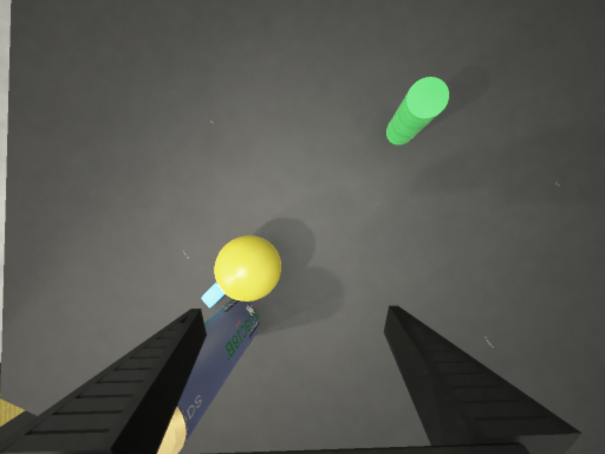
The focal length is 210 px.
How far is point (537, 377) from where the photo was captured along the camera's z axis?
0.702 ft

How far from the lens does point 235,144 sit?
244mm

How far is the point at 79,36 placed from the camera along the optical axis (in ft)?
0.87

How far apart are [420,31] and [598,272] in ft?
0.93

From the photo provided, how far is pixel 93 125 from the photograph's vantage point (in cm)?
27.4

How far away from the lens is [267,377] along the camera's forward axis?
26.7 centimetres

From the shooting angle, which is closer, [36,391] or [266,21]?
[266,21]

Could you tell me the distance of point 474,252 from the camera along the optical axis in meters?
0.21

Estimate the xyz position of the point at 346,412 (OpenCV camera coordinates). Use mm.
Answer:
(53, 222, 253)

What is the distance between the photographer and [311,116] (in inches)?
8.92

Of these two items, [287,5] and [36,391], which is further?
[36,391]

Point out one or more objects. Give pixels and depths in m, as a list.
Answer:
- ball (247, 268): 0.188 m
- can (212, 369): 0.166 m
- USB stick (213, 294): 0.260 m
- cylinder (417, 109): 0.149 m

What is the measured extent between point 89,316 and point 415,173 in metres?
0.47

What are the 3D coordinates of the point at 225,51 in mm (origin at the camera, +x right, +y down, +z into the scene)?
(-87, -196, 236)

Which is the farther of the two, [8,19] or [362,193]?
[8,19]

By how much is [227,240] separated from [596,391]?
0.41 m

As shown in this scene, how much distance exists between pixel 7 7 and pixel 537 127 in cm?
74.9

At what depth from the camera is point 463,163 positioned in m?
0.21
